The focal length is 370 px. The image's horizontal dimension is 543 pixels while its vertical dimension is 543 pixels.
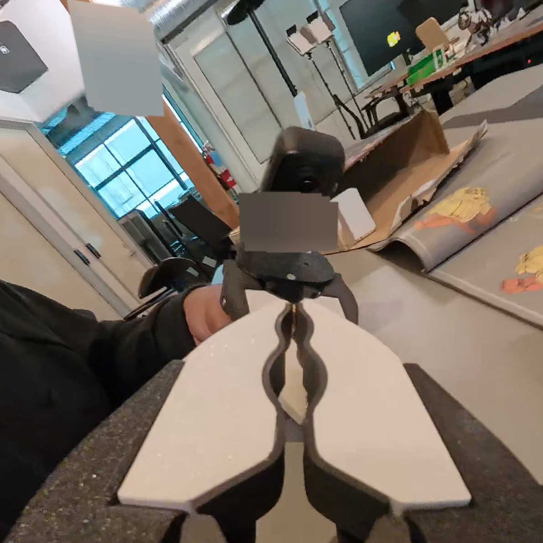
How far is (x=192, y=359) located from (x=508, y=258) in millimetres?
264

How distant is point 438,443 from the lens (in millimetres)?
68

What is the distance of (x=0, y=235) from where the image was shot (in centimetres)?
288.3

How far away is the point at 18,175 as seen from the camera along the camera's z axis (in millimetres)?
3325

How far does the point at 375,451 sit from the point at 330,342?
3.7 cm

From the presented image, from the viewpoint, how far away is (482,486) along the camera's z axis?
0.192 ft

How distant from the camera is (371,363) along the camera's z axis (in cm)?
9.1

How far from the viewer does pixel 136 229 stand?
201.7cm

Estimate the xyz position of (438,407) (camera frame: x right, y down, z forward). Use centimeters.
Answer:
(3.8, 3.1, 7.6)

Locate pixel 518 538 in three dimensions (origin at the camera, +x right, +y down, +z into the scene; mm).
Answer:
(40, 43, 50)

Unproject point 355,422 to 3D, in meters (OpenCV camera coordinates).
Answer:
(0.018, 0.033, 0.073)

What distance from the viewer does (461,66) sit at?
9.800 feet

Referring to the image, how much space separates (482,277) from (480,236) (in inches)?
2.55

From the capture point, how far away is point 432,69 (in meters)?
3.529

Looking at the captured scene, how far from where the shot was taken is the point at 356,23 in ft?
17.698
